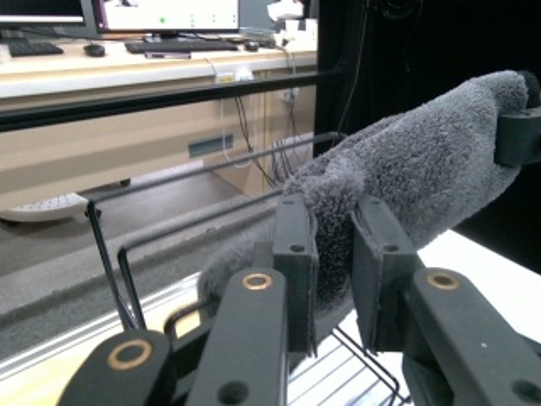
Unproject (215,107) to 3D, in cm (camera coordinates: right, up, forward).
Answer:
(-22.7, 39.7, 154.1)

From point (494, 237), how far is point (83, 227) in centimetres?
173.0

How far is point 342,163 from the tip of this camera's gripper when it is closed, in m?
0.031

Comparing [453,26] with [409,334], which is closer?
[409,334]

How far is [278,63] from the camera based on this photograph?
5.141ft

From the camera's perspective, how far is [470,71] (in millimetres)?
1220

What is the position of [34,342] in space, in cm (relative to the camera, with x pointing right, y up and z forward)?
(-73.4, -43.5, 117.8)

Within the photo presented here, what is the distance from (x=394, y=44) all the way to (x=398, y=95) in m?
0.197

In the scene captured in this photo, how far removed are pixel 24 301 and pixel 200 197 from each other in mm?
885

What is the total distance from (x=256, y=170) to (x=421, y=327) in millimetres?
1821

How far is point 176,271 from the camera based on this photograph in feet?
4.853

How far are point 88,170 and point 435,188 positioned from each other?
1381 mm

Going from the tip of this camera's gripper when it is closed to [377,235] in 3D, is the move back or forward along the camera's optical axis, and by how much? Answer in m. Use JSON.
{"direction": "back", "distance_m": 0.029}

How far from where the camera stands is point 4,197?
3.956ft

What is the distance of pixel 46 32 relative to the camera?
1519 mm

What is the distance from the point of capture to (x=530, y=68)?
1.070 metres

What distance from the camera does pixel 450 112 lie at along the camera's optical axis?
156 mm

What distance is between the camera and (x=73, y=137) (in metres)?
1.257

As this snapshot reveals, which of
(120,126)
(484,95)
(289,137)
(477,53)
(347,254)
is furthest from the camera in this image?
(289,137)

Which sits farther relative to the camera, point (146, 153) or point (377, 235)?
point (146, 153)

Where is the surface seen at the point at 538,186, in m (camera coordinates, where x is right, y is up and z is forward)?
(0.893, 0.054, 1.166)

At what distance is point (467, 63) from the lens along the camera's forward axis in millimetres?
1220

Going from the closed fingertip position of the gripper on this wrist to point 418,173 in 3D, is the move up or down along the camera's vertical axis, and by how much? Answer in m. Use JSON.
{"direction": "up", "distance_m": 0.020}

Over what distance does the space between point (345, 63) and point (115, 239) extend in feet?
3.947

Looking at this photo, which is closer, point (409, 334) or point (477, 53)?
point (409, 334)

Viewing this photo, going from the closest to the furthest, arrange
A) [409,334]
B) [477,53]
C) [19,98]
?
[409,334] < [19,98] < [477,53]

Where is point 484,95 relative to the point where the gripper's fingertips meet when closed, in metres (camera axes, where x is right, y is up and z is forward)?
(0.081, 0.056, 0.048)
